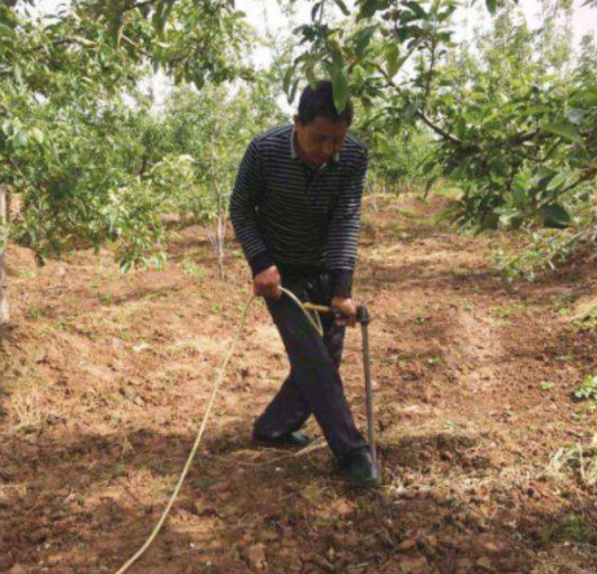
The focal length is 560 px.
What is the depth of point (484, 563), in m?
2.073
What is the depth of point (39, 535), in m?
2.342
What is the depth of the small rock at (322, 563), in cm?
210.9
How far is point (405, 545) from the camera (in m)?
2.168
